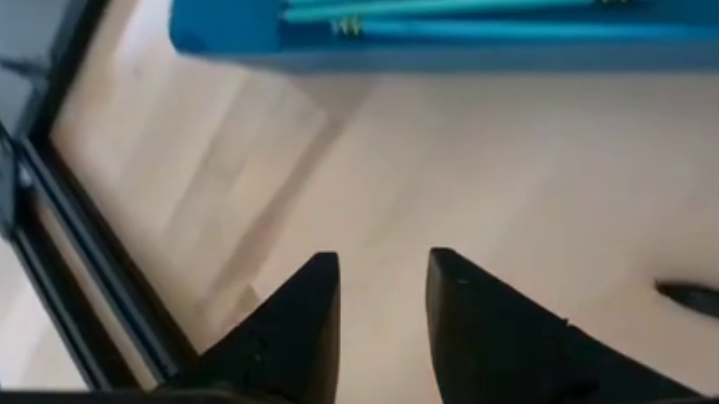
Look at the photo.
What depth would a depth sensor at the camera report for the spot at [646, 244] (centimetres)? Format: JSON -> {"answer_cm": 22.1}
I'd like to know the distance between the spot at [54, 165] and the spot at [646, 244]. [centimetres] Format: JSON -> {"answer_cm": 40.4}
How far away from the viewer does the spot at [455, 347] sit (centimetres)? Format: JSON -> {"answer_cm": 8.7}
